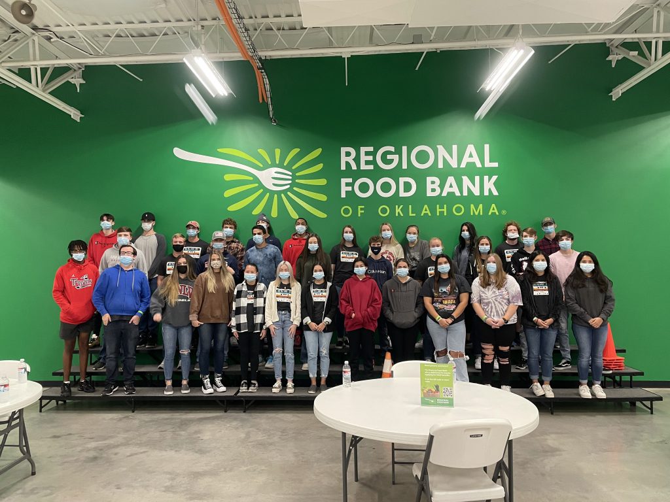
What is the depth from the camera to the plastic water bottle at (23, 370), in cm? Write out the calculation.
Edge pixels: (23, 359), (20, 382)
Actual span across the line of sight ≈ 19.1 cm
Span in the image = √((23 − 20)² + (382 − 359)²) = 23 px
Focal length ≈ 440 px
Depth = focal length × actual span ÷ span in the image = 440 × 19.1 ÷ 23 = 365.4 cm
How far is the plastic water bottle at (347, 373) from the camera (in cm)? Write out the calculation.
Edge pixels: (346, 360), (346, 386)
Actual span across the line of sight ≈ 19.8 cm
Span in the image = 386 − 360 = 26 px
Depth = focal length × actual span ÷ span in the image = 440 × 19.8 ÷ 26 = 335.1 cm
